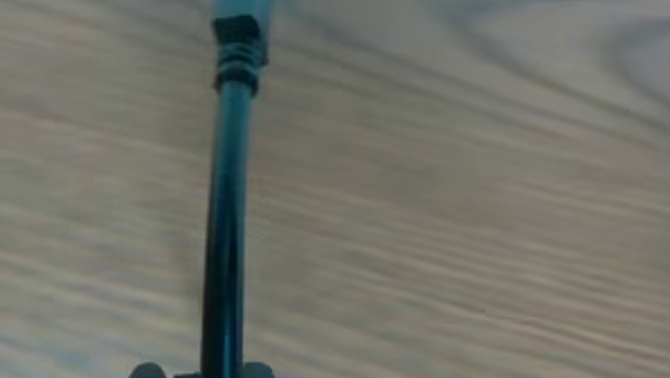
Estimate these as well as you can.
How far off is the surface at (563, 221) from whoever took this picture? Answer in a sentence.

From the viewpoint of this photo, the surface at (563, 221) is 0.405 m away.

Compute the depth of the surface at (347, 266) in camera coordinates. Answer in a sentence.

From where the picture was taken, the surface at (347, 266) is about 0.371 m away.

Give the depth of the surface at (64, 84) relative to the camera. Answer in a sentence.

From the viewpoint of this photo, the surface at (64, 84) is 0.356 m away.

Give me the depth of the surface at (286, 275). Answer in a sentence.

From the lens, the surface at (286, 275) is about 0.362 m away.

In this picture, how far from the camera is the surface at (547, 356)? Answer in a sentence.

Relative to the camera, the surface at (547, 356) sits at a depth of 0.386 m.

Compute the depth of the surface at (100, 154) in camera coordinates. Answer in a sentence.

The picture puts the surface at (100, 154) at a depth of 0.352 m.

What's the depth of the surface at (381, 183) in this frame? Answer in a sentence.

The scene depth at the surface at (381, 183) is 0.386 m.

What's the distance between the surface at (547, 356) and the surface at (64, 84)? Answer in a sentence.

The real-world distance between the surface at (547, 356) and the surface at (64, 84) is approximately 0.277 m.

